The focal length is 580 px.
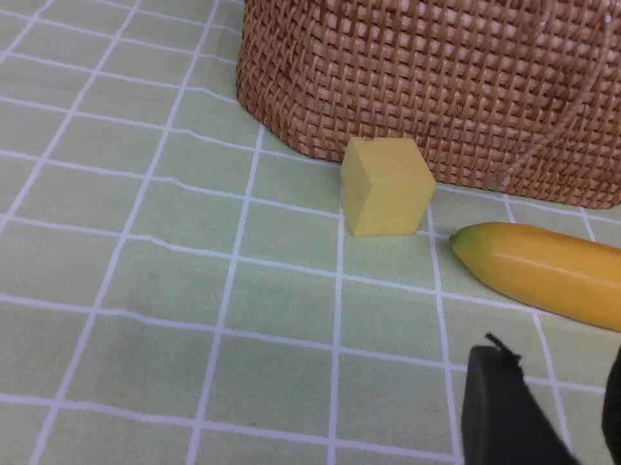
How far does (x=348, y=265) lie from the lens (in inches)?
10.25

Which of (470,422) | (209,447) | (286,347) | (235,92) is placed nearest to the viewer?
(470,422)

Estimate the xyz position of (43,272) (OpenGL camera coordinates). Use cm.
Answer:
(-9.8, -1.5, -22.1)

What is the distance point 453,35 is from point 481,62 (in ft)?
0.06

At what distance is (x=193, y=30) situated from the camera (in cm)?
37.9

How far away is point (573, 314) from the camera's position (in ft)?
0.84

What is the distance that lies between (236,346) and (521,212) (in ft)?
0.61

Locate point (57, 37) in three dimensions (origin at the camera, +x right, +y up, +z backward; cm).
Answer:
(-14.1, 10.9, -33.5)

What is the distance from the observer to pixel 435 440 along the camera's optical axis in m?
0.21

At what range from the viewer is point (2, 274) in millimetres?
216

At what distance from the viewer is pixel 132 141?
0.29 meters

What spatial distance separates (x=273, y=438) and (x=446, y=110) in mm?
173

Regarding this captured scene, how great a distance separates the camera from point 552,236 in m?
0.26

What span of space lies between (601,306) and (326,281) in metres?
0.12

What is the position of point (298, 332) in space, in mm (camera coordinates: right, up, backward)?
(-5, -39, -228)

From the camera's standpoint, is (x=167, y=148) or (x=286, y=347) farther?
(x=167, y=148)

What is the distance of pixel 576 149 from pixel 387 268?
0.395ft

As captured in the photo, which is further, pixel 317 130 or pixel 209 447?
pixel 317 130

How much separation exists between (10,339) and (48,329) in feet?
0.04

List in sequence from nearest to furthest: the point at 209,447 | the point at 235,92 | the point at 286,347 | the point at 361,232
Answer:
1. the point at 209,447
2. the point at 286,347
3. the point at 361,232
4. the point at 235,92

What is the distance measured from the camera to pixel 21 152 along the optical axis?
0.862 feet

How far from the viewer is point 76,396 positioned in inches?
7.47
